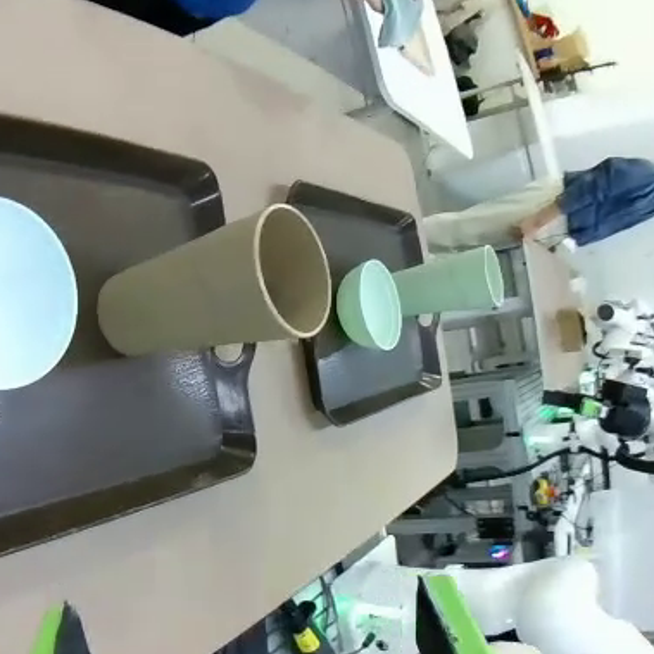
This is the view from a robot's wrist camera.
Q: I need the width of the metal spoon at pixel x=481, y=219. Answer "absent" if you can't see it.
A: absent
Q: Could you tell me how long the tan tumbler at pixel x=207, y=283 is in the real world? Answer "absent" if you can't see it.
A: ~17.2 cm
